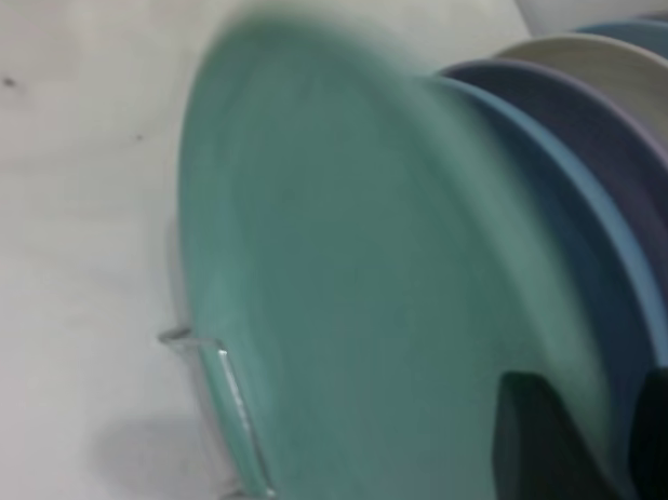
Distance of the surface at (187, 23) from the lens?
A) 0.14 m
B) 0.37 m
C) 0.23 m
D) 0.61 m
B) 0.37 m
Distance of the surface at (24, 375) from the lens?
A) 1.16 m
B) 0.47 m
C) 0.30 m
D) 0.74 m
C) 0.30 m
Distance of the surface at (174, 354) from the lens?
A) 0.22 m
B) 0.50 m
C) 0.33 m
C) 0.33 m
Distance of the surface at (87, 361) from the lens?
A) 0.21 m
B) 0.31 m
B) 0.31 m
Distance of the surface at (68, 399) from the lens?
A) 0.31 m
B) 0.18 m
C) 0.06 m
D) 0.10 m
A) 0.31 m
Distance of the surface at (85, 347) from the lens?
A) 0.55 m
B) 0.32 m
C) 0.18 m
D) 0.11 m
B) 0.32 m
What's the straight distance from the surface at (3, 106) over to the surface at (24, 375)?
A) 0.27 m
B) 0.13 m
B) 0.13 m
